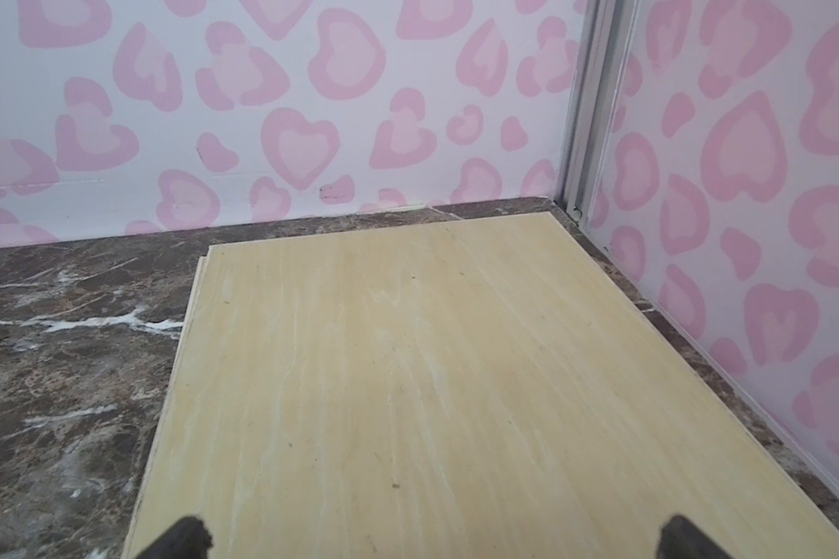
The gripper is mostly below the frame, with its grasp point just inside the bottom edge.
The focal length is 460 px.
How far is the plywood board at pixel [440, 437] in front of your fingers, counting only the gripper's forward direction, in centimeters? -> 11.7
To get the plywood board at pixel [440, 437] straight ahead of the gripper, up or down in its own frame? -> down
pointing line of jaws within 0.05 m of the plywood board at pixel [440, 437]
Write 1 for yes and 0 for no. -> 0
